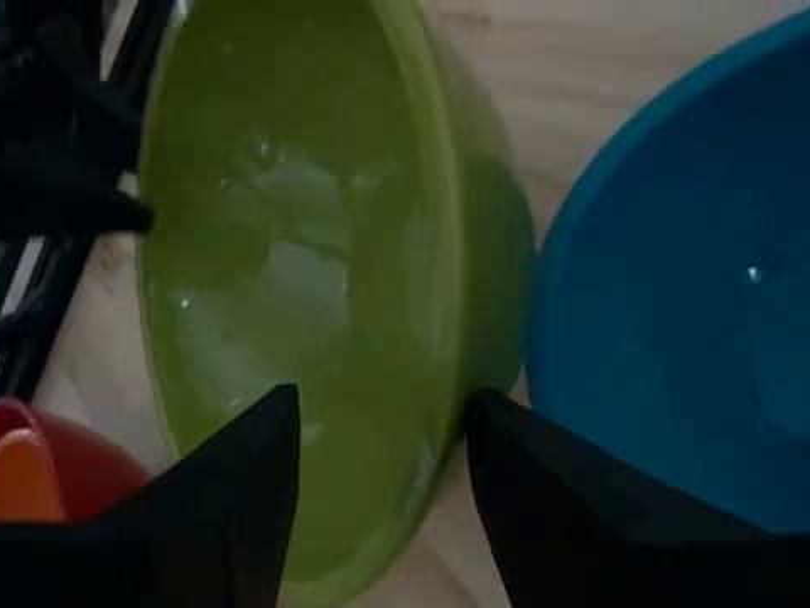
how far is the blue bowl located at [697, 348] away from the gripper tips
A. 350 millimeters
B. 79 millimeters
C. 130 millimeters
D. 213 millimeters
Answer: C. 130 millimeters
